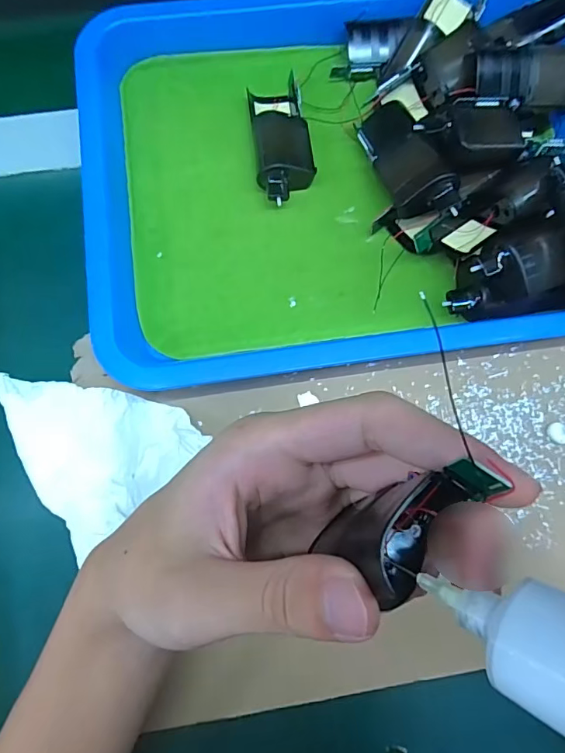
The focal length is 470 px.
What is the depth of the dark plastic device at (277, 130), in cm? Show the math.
Opposite edges: (259, 96), (280, 206)
Physical size: about 7.5 cm
Size in the image = sqrt((280 - 259)^2 + (206 - 96)^2) = 112 px
Distance from the camera = focal length * physical size / size in the image = 470 * 7.5 / 112 = 31.5 cm
